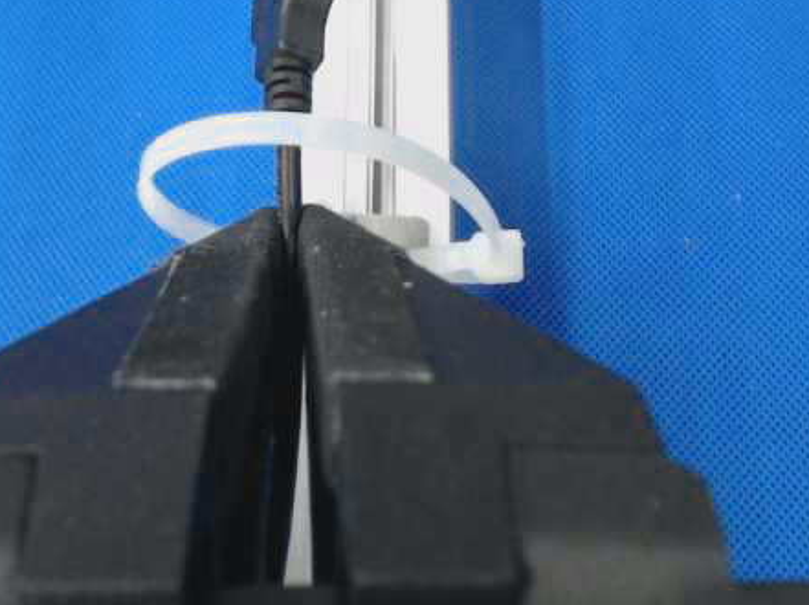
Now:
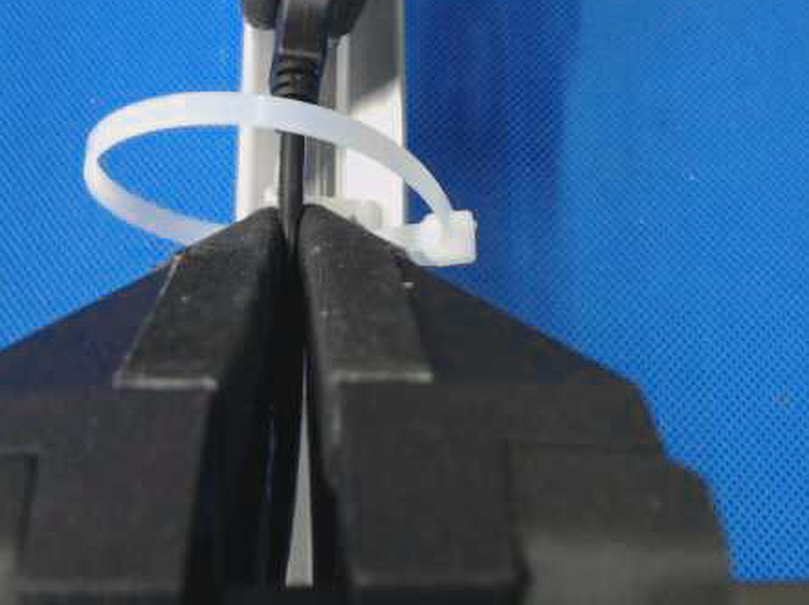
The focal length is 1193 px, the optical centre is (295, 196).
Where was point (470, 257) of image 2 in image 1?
[517, 276]
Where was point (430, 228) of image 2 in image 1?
[478, 246]
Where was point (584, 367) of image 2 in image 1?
on the gripper
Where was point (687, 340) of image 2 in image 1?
[732, 359]
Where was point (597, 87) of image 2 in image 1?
[641, 104]
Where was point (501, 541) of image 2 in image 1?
on the gripper
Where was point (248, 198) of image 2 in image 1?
hidden
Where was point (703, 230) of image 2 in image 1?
[748, 248]
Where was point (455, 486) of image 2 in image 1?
on the gripper
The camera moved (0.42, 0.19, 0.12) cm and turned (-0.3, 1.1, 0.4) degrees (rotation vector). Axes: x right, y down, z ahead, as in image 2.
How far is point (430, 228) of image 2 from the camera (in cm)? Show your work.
Same point in image 1: (478, 246)
Lens distortion: small
Corrected for the turn = (478, 246) rotated by (0.3, -1.1, -0.4) degrees = (455, 238)
Shift in x = 455 − 430 = 25 px
Pixels from centre = 455 − 295 = 160 px
Depth = (focal length × move right − pixels from centre × move ahead) ÷ shift = (1193 × 0.42 − 160 × 0.12) ÷ 25 = (501.06 − 19.2) ÷ 25 = 481.86 ÷ 25 = 19.3 cm
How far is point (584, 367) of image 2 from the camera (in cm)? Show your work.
Same point in image 1: it moves with the camera, so can't triangulate
Estimated depth ≈ 9.6 cm
